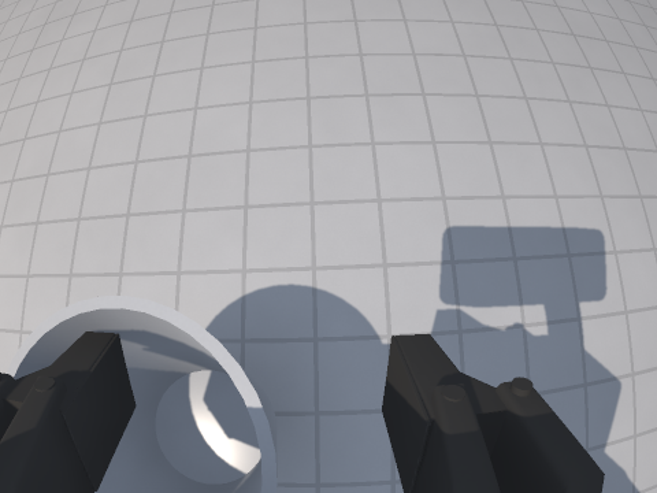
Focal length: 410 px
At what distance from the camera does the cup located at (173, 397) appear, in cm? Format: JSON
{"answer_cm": 14.8}
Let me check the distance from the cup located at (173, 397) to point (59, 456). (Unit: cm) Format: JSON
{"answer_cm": 9.3}
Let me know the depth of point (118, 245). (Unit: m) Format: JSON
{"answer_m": 0.173}
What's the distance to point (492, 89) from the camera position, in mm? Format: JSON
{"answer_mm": 197}
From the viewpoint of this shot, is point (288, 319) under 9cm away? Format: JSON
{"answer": false}
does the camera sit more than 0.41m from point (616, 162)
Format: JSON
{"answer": false}
